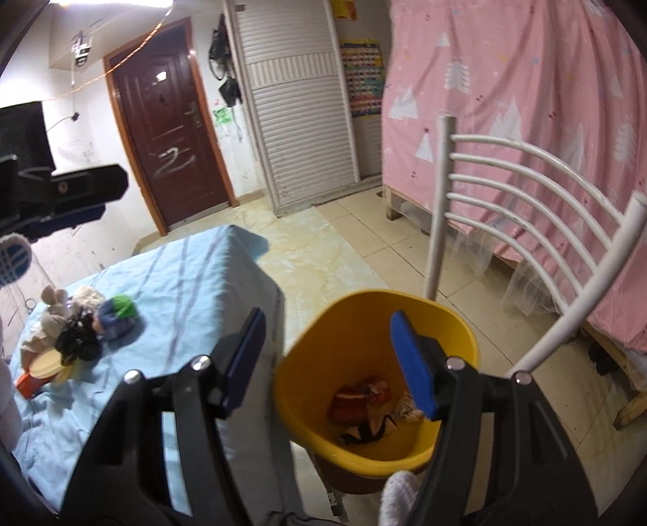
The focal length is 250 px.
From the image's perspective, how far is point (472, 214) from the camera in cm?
98.7

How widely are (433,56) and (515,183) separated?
2.400 ft

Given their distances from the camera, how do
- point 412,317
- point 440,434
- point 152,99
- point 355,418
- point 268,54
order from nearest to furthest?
1. point 440,434
2. point 412,317
3. point 355,418
4. point 268,54
5. point 152,99

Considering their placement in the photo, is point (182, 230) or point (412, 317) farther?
point (182, 230)

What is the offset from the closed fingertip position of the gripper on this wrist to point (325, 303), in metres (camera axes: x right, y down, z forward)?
(-0.012, 0.200, 1.070)

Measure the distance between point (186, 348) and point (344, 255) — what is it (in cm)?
132.3

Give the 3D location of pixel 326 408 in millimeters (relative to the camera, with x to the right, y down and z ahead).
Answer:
(-2, 273, 383)

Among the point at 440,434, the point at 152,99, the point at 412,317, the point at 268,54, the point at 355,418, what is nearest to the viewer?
the point at 440,434

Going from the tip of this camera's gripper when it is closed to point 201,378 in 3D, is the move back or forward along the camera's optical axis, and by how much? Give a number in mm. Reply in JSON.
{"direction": "back", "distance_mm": 66}

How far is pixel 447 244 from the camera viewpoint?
4.427ft

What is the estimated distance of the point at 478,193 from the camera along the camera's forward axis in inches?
36.83

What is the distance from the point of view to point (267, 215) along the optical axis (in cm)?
205.2

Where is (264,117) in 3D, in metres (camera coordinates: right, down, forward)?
(-0.442, -0.965, 1.527)

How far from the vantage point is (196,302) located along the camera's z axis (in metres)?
0.21

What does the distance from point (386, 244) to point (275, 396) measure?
1.33 metres

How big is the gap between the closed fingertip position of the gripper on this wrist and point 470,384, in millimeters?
81

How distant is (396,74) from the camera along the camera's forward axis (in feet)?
3.65

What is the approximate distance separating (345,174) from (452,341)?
6.222 ft

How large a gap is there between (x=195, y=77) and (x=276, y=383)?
243.7 centimetres

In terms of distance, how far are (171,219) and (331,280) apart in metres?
1.91

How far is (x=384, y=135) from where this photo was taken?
136.0cm

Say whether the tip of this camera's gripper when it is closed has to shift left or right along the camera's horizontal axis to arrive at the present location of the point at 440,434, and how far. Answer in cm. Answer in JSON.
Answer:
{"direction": "right", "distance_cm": 3.0}

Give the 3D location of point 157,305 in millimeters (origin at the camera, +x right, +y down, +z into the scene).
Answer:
(-179, 53, 214)

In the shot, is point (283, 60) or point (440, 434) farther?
point (283, 60)

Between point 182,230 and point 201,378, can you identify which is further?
point 182,230

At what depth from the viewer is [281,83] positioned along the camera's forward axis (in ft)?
4.69

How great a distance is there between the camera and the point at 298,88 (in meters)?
1.49
